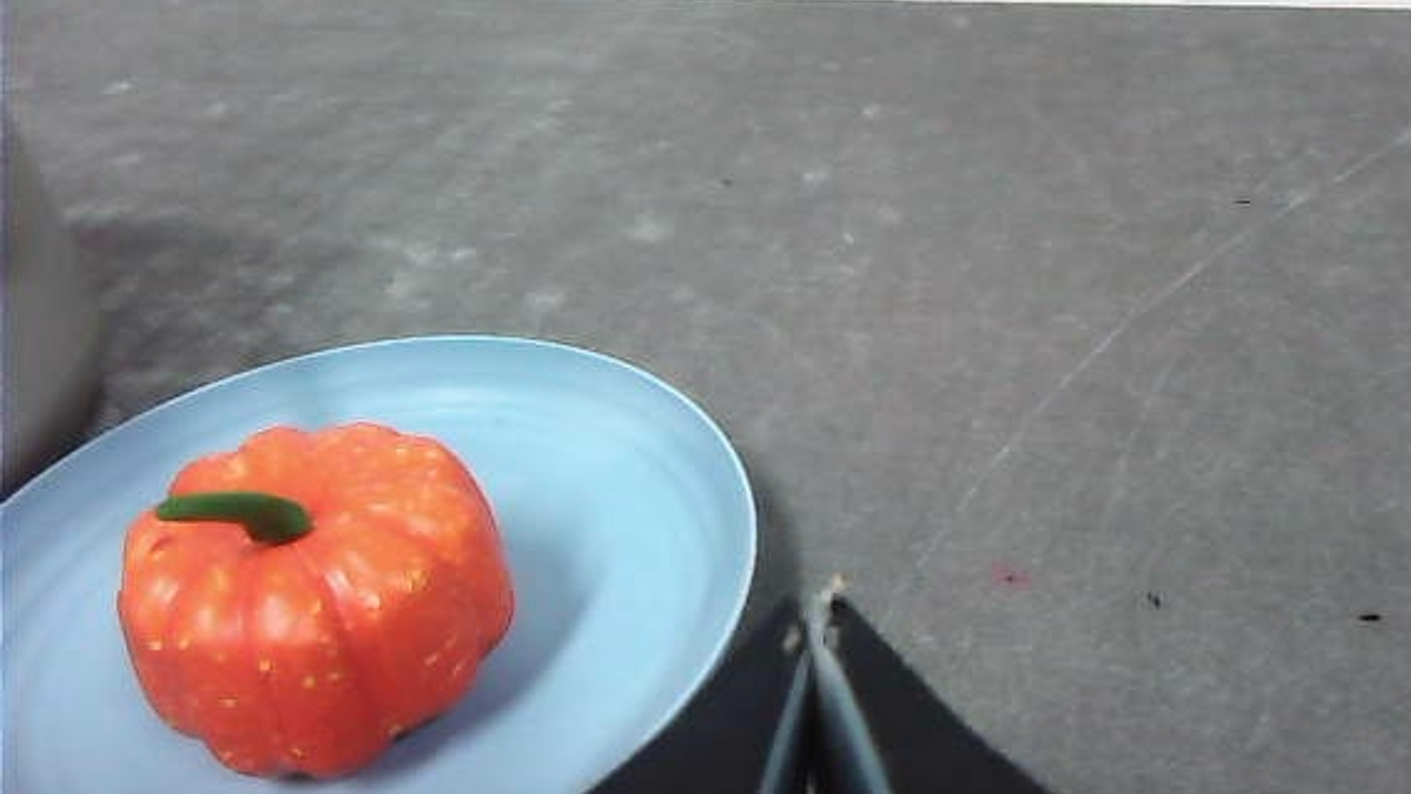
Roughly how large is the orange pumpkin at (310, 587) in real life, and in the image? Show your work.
Physical size ≈ 7.6 cm
Opposite edges: (246, 443), (383, 749)
Size in the image = √((383 - 246)² + (749 - 443)²) = 335 px
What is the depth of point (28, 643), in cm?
27.8
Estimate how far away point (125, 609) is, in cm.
22.9
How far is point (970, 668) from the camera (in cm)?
27.4
